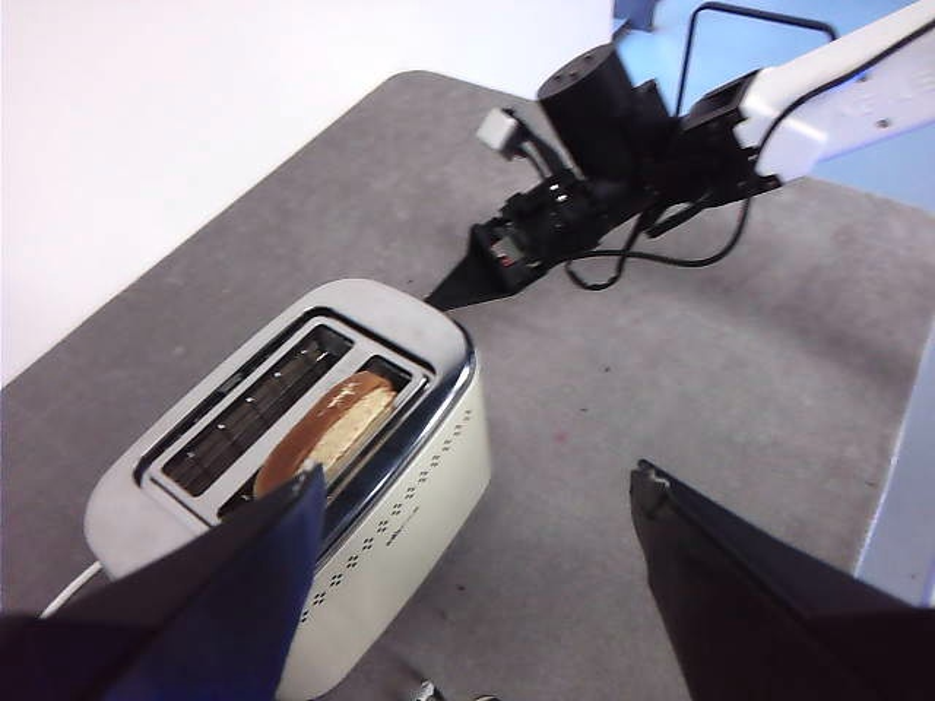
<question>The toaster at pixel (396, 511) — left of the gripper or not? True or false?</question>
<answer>true</answer>
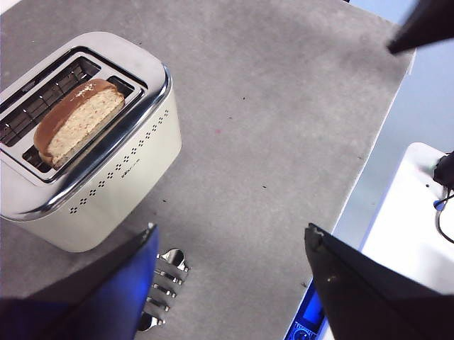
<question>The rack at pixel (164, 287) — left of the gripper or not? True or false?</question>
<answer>true</answer>
